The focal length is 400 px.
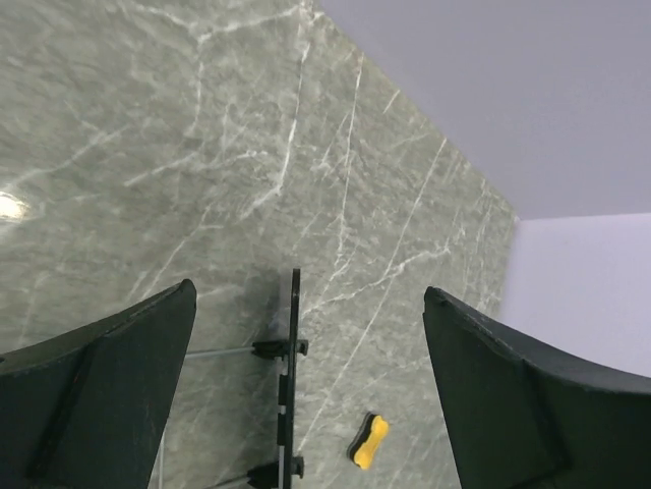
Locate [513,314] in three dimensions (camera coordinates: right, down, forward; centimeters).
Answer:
(43.0, 15.3, 90.1)

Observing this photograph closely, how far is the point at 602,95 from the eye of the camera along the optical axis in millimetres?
545

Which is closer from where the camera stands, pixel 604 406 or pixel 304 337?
pixel 604 406

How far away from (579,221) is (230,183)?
2.613 feet

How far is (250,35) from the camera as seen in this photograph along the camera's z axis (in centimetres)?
46.7

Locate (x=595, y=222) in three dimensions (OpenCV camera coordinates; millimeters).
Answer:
(586, -53, 850)

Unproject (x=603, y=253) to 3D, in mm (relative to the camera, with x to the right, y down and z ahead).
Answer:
(580, 13, 817)

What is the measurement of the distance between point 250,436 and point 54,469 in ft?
1.41

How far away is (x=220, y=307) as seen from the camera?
0.44 m

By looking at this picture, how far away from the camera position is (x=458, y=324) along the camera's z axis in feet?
0.36

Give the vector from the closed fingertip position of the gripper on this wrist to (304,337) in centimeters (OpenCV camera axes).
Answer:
(-1.9, 10.0, 36.7)

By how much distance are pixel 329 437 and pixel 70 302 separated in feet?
1.21

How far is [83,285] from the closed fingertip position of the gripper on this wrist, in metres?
0.29

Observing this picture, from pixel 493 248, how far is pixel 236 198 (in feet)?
2.06

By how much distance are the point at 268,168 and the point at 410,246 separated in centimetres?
29.7

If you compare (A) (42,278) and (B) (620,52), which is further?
(B) (620,52)

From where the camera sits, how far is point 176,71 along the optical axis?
40.8cm

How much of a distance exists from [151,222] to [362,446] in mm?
417

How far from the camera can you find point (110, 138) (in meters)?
0.37

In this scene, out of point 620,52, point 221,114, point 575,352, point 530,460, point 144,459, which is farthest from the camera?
point 575,352

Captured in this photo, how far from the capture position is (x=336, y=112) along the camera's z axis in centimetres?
55.7

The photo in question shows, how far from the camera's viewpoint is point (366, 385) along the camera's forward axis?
0.59m

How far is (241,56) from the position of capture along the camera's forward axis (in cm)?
45.8

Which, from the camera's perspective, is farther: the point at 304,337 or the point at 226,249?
the point at 304,337

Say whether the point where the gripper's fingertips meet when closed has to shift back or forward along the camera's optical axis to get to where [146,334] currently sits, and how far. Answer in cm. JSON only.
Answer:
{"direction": "back", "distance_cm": 4.0}

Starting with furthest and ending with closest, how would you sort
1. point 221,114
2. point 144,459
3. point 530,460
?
point 221,114
point 144,459
point 530,460

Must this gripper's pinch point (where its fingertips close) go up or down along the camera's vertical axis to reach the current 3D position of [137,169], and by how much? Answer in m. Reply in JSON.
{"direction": "up", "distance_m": 0.092}
